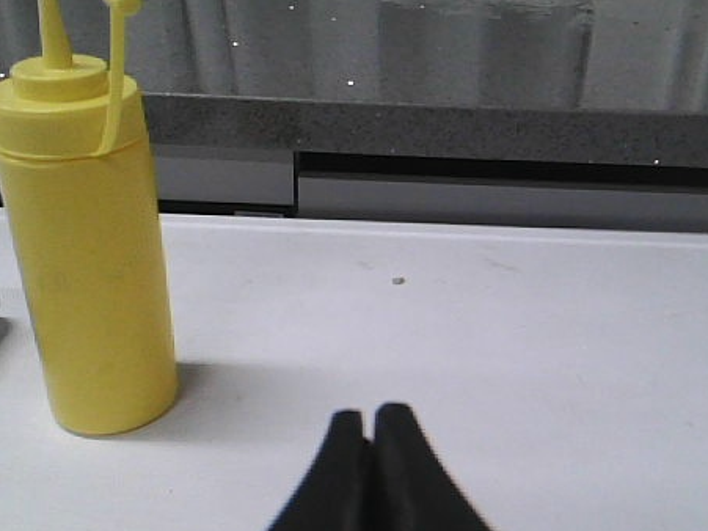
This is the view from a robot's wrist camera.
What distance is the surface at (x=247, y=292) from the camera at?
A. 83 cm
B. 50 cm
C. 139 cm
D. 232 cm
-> B. 50 cm
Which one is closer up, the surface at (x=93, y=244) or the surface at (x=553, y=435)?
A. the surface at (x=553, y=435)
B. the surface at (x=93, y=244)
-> B. the surface at (x=93, y=244)
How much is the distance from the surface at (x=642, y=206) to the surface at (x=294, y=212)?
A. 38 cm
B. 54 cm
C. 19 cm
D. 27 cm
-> D. 27 cm
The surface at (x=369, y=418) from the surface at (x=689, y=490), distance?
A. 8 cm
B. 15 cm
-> B. 15 cm
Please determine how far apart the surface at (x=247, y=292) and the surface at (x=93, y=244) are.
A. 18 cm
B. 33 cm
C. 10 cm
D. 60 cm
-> A. 18 cm
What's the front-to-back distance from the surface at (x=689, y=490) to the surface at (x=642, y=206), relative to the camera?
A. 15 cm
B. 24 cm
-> B. 24 cm
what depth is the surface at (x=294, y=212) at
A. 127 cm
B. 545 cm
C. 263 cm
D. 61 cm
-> D. 61 cm
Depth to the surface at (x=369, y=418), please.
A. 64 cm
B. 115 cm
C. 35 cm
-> C. 35 cm
